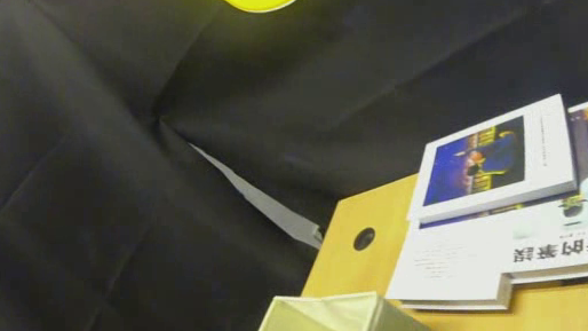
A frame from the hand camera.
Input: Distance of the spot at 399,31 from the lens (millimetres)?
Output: Around 580 millimetres.
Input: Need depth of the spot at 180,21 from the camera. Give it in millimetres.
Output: I'd estimate 786 millimetres.
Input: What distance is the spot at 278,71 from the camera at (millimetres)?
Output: Estimated at 774 millimetres.
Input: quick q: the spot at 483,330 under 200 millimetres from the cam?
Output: nope
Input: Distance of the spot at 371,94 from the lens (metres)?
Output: Maybe 0.71 metres.
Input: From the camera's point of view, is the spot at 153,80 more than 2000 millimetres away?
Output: nope
